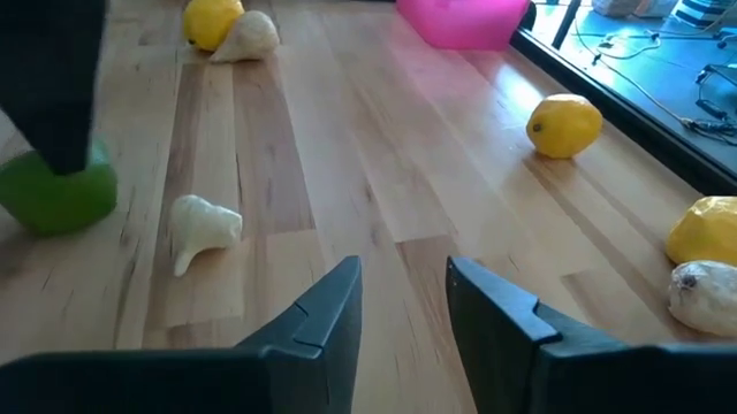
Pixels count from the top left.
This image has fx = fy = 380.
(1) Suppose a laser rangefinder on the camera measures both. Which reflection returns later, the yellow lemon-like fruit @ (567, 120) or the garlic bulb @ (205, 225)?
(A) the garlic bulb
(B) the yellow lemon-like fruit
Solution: B
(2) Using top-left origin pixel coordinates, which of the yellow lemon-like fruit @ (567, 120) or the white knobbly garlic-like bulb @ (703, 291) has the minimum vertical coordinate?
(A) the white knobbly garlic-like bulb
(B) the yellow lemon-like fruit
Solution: B
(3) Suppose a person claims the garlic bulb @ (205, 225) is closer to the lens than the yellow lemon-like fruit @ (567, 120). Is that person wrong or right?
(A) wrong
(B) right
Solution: B
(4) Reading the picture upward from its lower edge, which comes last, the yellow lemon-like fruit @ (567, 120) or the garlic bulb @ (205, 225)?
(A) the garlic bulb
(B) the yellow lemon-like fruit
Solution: B
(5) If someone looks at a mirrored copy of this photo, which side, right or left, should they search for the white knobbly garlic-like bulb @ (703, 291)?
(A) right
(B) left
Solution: B
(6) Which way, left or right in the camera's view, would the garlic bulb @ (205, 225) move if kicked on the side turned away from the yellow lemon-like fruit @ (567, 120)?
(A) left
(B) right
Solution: B
